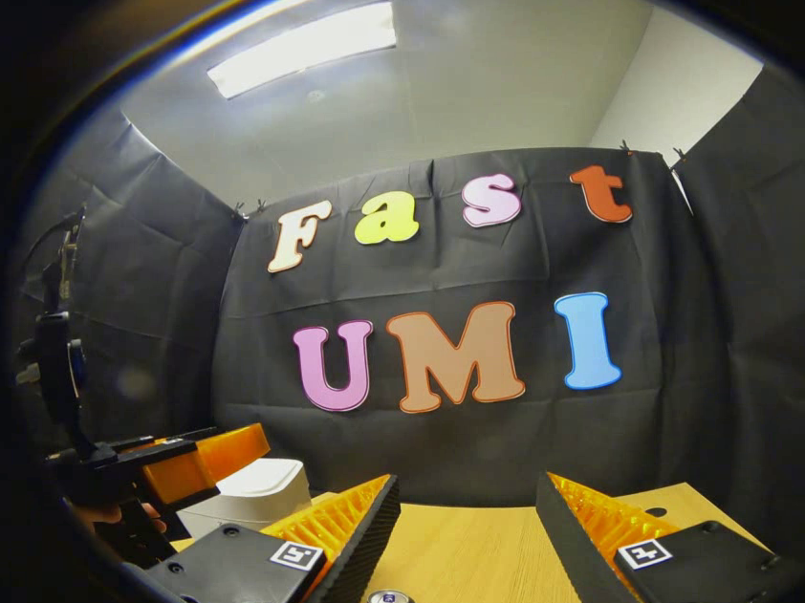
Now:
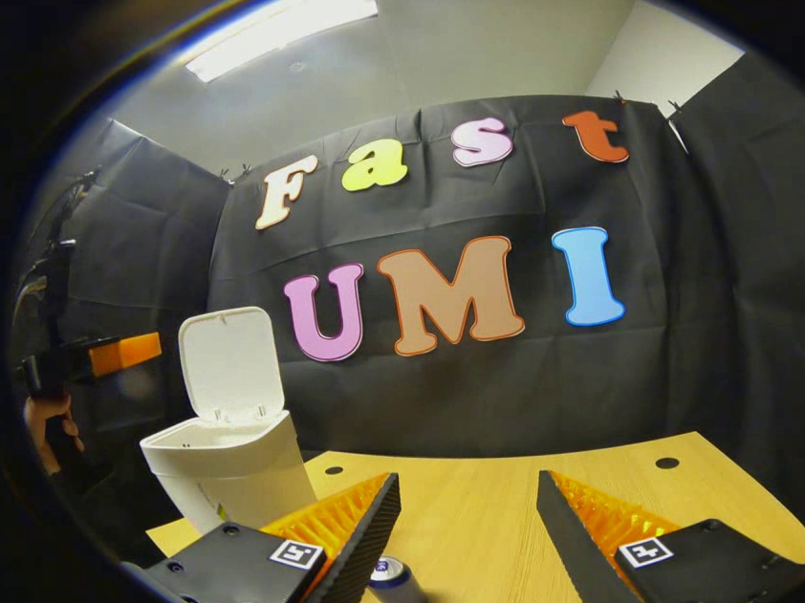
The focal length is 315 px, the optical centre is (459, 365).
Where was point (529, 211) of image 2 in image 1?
[533, 277]
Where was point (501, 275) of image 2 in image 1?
[504, 341]
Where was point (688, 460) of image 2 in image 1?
[676, 509]
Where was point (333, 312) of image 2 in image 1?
[341, 364]
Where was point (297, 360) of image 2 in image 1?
[304, 407]
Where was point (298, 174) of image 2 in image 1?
[312, 219]
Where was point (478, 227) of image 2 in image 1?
[484, 292]
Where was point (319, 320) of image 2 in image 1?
[327, 371]
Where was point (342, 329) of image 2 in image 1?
[349, 382]
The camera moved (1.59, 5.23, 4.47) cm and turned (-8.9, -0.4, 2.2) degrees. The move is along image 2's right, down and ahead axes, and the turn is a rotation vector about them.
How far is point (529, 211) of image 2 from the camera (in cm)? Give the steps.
Match in image 1: (533, 277)
Lens distortion: too large to triangulate
Estimated depth ≈ 81.0 cm
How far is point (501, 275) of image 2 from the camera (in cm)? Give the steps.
Match in image 1: (504, 341)
Lens distortion: too large to triangulate
Estimated depth ≈ 83.6 cm
